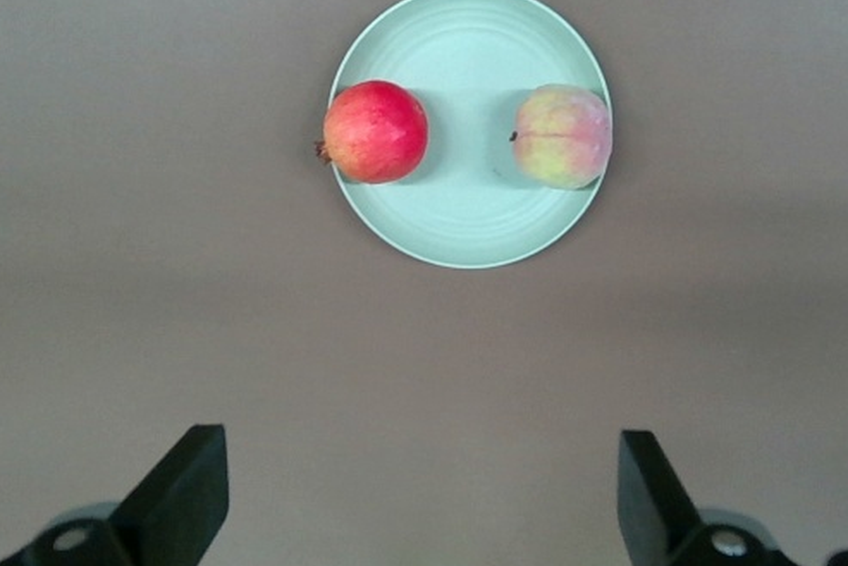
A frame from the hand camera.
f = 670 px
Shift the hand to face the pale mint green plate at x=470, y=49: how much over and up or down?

Right by 0.013m / up by 0.138m

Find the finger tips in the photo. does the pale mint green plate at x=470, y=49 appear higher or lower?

Higher

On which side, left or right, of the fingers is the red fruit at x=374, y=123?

Left

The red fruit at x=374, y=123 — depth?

0.473m

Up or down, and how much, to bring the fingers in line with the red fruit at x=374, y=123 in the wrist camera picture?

Up by 0.079m

